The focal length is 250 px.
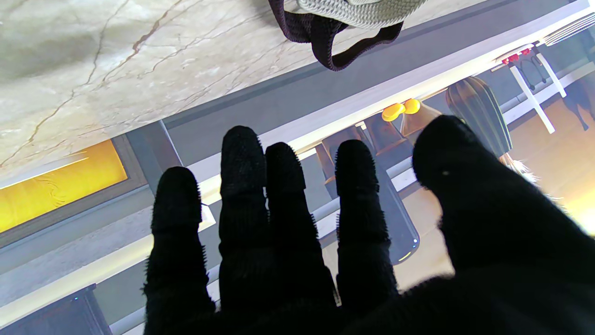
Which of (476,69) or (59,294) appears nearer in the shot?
(59,294)

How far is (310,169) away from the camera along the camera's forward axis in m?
0.44

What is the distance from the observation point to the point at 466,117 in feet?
1.81

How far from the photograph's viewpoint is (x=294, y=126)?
45.1 cm

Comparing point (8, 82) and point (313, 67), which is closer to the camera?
point (8, 82)

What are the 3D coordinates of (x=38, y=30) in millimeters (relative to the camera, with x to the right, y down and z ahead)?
(-152, -80, 145)

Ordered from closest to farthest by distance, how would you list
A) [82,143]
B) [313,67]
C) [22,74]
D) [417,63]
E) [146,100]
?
[22,74]
[146,100]
[82,143]
[313,67]
[417,63]

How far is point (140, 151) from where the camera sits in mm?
387

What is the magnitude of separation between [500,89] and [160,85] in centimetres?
71.1

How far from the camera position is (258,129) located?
43.6cm

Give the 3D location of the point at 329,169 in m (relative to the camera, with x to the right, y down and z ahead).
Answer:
(0.057, 0.003, 0.450)

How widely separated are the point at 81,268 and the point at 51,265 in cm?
3.5

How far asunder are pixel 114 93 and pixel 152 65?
0.06 m

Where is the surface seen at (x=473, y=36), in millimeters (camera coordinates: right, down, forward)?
(420, -311, 597)

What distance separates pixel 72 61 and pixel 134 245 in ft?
0.87

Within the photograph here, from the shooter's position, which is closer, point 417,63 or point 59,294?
point 59,294

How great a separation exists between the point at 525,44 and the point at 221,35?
2.595ft

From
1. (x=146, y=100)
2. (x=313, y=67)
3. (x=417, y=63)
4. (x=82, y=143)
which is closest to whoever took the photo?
(x=146, y=100)

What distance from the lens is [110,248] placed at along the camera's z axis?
1.148 feet

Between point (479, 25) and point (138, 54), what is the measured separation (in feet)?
2.44

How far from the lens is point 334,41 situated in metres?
0.41

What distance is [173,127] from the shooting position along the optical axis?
40.6 centimetres

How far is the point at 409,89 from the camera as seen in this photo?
20.41 inches
